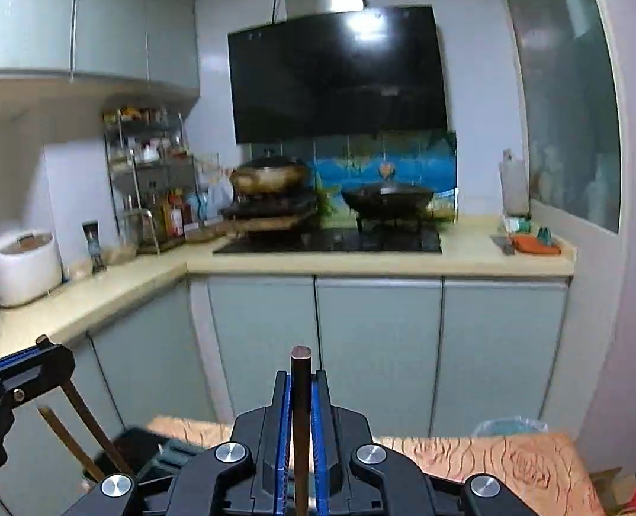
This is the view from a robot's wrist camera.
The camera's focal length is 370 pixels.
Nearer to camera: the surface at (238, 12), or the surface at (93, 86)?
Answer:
The surface at (93, 86) is closer.
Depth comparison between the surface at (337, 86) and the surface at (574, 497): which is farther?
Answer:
The surface at (337, 86).
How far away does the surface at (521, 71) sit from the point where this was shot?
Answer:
The camera is 1.16 m from the surface at (521, 71).
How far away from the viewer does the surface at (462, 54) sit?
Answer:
About 1.24 m from the camera.
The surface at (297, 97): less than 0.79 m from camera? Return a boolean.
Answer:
False
